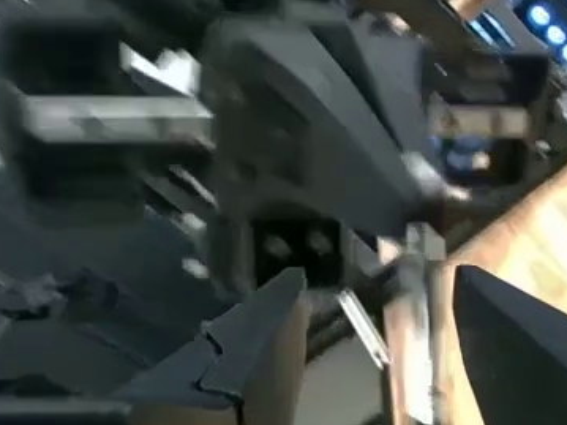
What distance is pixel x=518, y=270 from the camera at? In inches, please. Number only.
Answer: 24.0
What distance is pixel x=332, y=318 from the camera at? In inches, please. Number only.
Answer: 35.4
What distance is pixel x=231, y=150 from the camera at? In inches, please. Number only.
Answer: 6.2
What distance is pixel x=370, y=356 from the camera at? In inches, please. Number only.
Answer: 29.3
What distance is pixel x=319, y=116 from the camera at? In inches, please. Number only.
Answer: 4.9
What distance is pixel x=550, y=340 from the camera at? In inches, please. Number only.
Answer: 2.6
